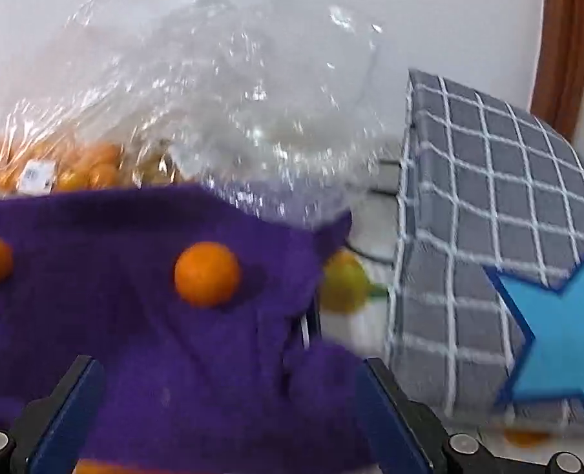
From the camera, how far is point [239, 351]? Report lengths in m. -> Looks like 0.231m.
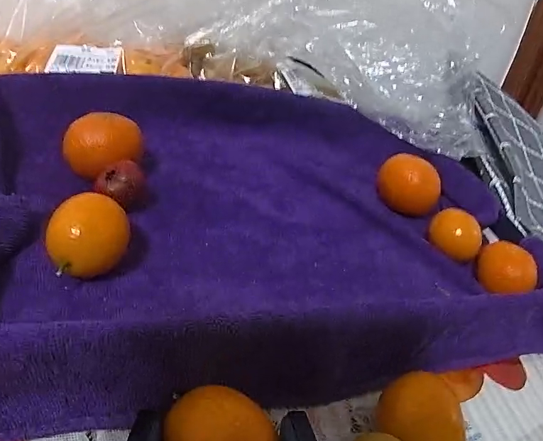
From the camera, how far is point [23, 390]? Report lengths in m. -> Looks like 0.099m.
